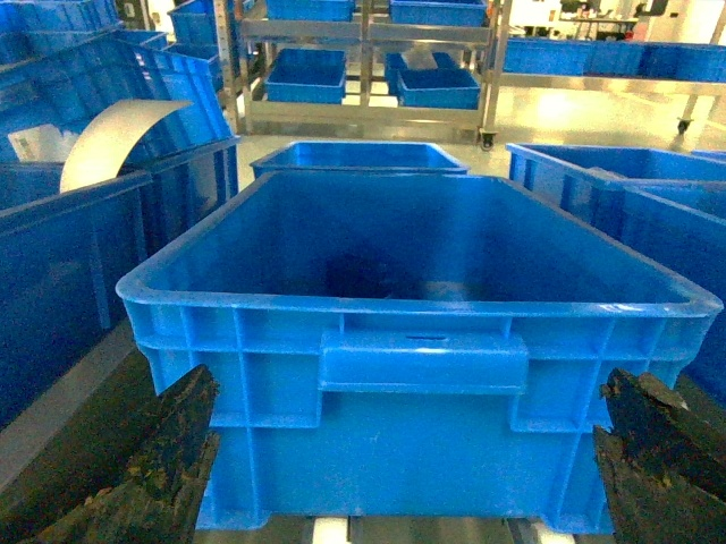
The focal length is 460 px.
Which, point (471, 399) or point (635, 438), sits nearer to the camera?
point (635, 438)

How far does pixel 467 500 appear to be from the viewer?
11.13 inches

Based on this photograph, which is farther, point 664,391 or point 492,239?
point 492,239

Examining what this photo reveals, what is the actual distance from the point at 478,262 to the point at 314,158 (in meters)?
0.53

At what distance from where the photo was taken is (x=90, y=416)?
1.228 feet

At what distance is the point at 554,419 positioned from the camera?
0.838 feet

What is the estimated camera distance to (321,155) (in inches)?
40.17

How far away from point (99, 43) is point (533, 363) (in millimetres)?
656

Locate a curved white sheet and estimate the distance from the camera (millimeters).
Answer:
(115, 136), 538 millimeters

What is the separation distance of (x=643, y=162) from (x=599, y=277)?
0.86m

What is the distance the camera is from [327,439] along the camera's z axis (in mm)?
260

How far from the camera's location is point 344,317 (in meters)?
0.22

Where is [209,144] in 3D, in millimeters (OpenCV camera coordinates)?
(-296, -252, 823)

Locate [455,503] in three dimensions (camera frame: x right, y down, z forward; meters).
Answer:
(0.050, 0.137, 0.284)

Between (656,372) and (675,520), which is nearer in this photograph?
(675,520)

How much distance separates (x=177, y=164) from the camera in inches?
27.11

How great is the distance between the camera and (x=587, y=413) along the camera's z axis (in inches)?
9.87

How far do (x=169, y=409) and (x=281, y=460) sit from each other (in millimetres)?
201
